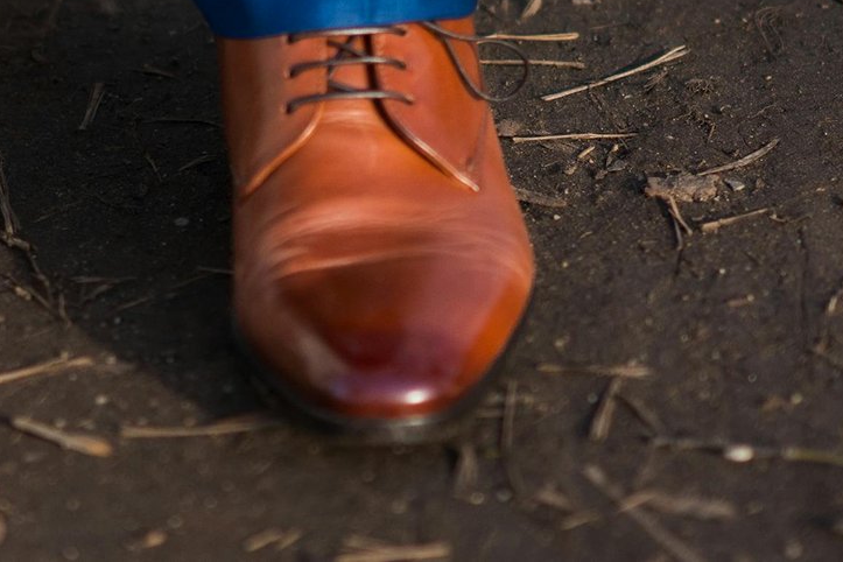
How long is the shoe toe cap located at (384, 335) at its longest point? Report lengths in m.
Answer:
0.084
Estimate depth: the shoe toe cap located at (384, 335). Report lengths in m.
Answer:
0.775
